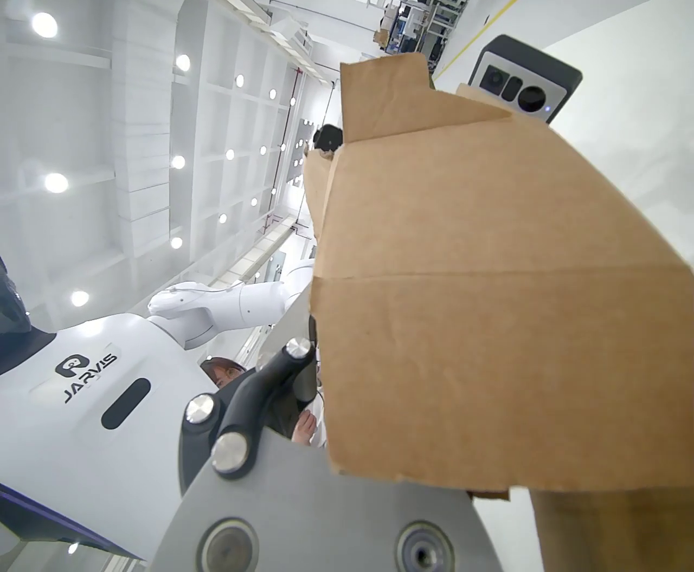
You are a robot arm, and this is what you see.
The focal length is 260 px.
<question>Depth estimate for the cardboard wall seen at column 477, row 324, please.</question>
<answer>About 5.6 cm.</answer>
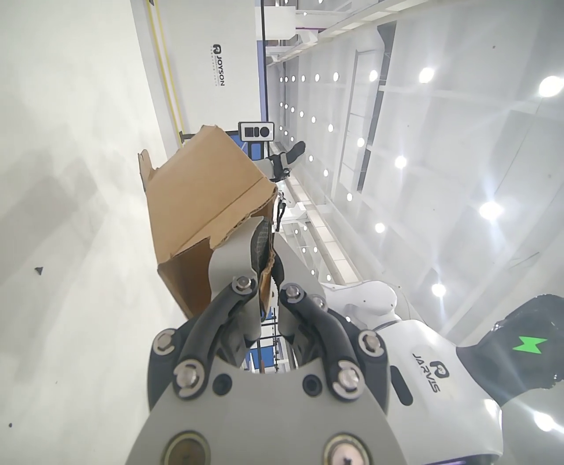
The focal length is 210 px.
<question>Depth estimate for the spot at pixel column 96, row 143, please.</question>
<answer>About 26.6 cm.</answer>
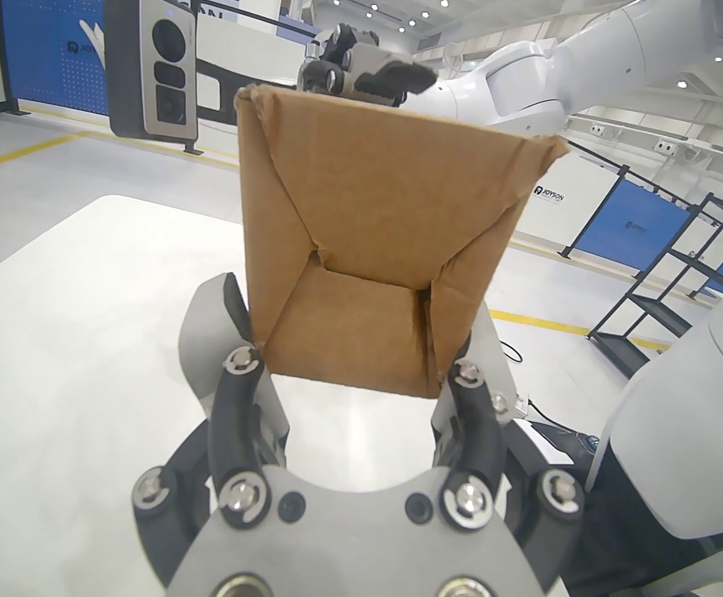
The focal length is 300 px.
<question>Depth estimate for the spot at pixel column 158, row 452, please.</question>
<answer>About 22.8 cm.</answer>
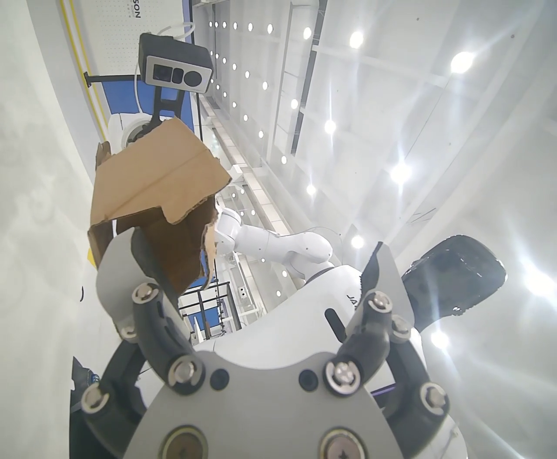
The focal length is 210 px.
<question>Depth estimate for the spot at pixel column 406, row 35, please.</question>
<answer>About 313.5 cm.</answer>
